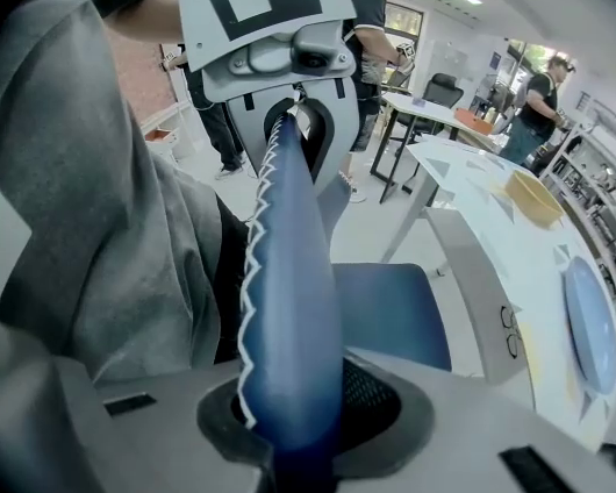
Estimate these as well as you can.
The estimated depth of the backrest seen at (x=288, y=307) from the camera is 0.058 meters.
The distance between the lens and the surface at (x=263, y=279) is 0.062 meters.
In camera coordinates, the surface at (x=202, y=157) has a depth of 2.005 meters.
Measured from the camera, the closer of the surface at (x=345, y=99) and the surface at (x=472, y=302) is the surface at (x=345, y=99).
